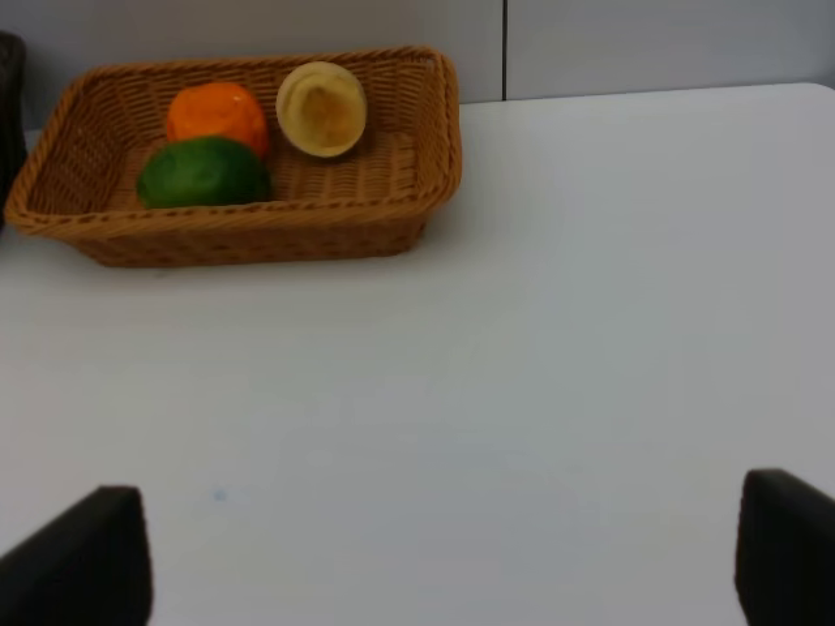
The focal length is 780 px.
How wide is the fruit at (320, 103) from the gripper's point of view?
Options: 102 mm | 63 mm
63 mm
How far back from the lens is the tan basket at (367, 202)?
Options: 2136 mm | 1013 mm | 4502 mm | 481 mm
481 mm
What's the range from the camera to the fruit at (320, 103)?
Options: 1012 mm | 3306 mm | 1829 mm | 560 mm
560 mm
